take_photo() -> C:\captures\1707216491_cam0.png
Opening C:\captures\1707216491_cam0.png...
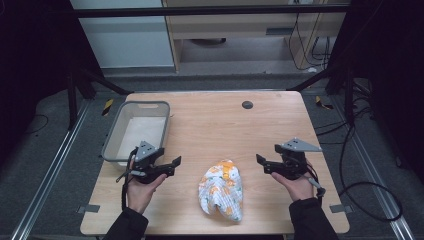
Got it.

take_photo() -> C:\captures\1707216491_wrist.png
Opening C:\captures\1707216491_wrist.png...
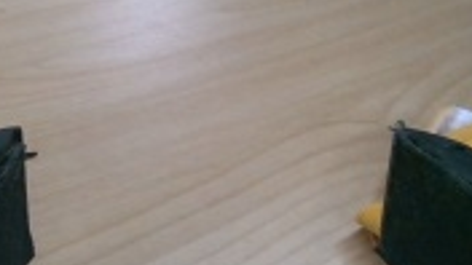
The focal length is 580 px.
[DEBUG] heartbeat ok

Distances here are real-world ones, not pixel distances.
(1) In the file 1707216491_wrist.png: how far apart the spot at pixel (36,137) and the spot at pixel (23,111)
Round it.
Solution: It comes to 0.02 meters.
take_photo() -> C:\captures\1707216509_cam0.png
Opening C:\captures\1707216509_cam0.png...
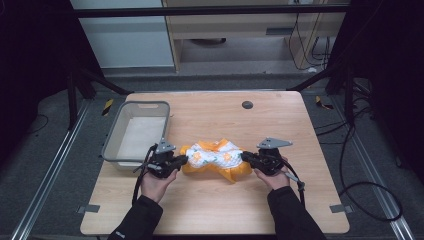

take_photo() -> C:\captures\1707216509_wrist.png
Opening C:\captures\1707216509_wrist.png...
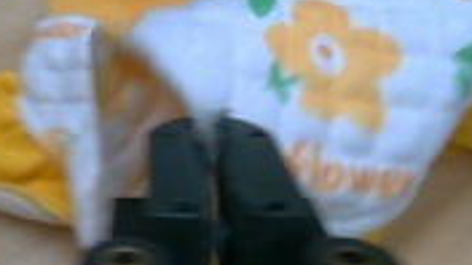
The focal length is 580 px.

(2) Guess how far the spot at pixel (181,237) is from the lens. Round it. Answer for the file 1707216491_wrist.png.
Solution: Maybe 0.24 meters.
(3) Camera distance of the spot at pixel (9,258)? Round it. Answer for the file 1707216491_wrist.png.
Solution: 0.08 meters or so.
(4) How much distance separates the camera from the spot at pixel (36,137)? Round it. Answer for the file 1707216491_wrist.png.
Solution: The depth is 0.26 meters.
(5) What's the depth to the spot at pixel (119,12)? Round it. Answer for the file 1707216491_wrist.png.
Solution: Somewhere near 0.33 meters.
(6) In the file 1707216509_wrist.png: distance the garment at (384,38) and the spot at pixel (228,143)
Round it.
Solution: It's about 0.06 meters.
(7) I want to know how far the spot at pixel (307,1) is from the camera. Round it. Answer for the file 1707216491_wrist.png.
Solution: It's roughly 0.37 meters from the lens.
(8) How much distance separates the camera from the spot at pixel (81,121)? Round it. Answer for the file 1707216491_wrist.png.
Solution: That's 0.27 meters.
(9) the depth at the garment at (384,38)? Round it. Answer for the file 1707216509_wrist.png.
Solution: It's 0.14 meters away.
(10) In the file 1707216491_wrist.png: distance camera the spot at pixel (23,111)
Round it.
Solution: The spot at pixel (23,111) sits about 0.26 meters away.
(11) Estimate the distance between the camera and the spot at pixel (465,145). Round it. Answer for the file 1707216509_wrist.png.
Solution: Roughly 0.22 meters.
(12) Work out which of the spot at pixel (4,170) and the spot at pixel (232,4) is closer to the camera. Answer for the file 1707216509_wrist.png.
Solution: That would be the spot at pixel (232,4).
